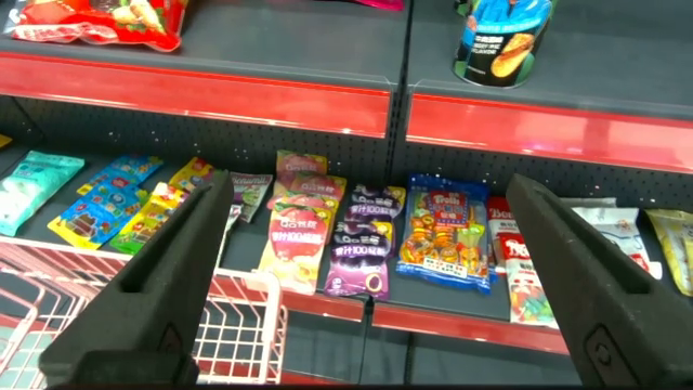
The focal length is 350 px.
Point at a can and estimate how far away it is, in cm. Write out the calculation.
Location: (506, 25)
Endpoints: (463, 30), (538, 47)
Span in pixels = √((538 − 463)² + (47 − 30)²) = 77 px
Actual span ≈ 6.0 cm
Depth = focal length × actual span ÷ span in pixels = 350 × 6.0 ÷ 77 = 27.3 cm
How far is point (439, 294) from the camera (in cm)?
61.1
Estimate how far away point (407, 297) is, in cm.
60.7
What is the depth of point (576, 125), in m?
0.276
